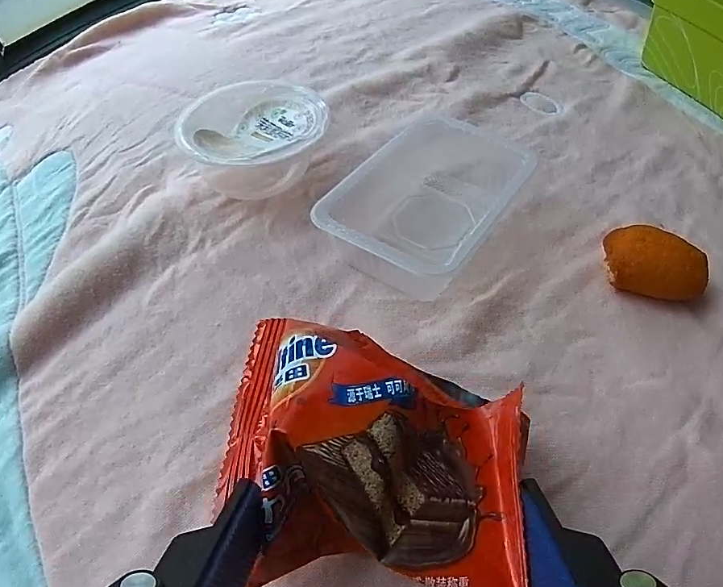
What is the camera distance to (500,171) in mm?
230

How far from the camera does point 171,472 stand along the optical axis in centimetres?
14.6

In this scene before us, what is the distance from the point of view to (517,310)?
0.593ft

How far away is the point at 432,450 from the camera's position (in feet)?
0.374

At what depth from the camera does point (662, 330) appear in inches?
6.84

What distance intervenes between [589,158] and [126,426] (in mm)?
251

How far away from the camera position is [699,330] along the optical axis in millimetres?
173

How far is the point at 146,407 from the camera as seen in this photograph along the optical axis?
16.1 centimetres

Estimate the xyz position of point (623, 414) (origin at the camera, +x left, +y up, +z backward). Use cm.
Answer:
(-9.2, -4.0, -15.3)

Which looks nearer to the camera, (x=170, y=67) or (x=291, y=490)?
(x=291, y=490)

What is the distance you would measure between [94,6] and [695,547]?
2.123 feet

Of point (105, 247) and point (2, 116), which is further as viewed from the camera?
point (2, 116)

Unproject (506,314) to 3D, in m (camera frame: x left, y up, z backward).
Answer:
(-0.054, -0.007, -0.180)

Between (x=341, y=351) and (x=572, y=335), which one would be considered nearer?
(x=341, y=351)

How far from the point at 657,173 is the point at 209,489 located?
0.266 metres

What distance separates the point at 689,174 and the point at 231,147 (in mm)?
247

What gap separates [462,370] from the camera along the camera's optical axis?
0.545 ft

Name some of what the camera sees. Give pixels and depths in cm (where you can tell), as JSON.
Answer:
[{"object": "round plastic cup", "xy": [252, 134], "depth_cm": 22.2}, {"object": "table", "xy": [667, 460], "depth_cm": 14.1}, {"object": "orange snack wrapper", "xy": [385, 460], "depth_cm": 11.0}, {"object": "clear plastic tray", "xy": [425, 202]}]
